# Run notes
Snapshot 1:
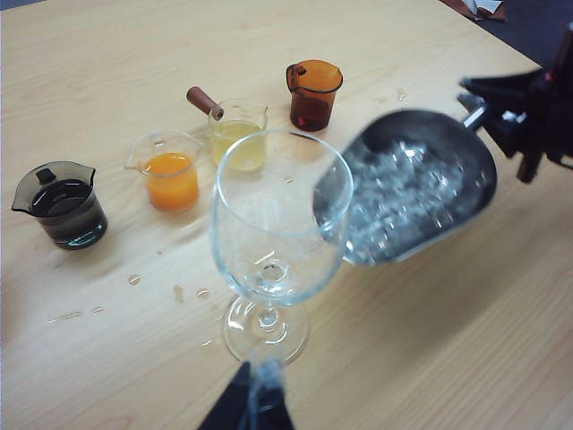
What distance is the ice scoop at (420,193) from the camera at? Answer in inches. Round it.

14 in

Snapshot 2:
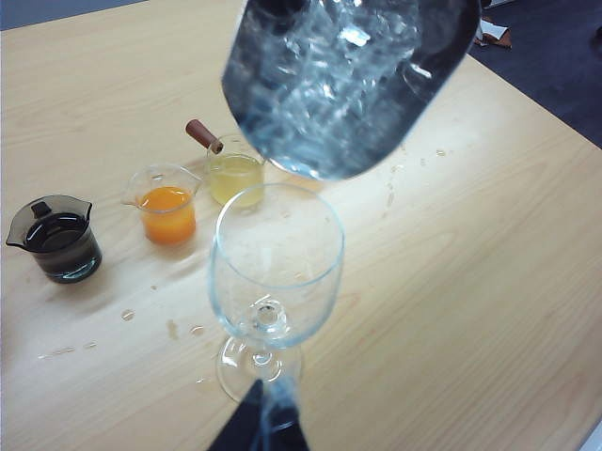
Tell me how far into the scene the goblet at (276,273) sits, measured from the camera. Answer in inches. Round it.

17 in

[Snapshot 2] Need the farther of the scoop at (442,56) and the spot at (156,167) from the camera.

the spot at (156,167)

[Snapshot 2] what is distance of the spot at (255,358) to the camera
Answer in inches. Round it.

15 in

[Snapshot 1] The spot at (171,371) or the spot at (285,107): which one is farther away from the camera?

the spot at (285,107)

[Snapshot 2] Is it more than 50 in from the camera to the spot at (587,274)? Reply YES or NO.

NO

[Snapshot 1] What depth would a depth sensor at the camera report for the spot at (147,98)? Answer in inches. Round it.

20 in

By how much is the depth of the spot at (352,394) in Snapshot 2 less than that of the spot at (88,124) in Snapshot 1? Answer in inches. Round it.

4 in

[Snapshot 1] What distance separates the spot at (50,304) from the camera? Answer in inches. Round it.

14 in

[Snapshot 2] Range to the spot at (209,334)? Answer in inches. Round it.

15 in

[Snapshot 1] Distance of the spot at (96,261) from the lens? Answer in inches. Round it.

15 in

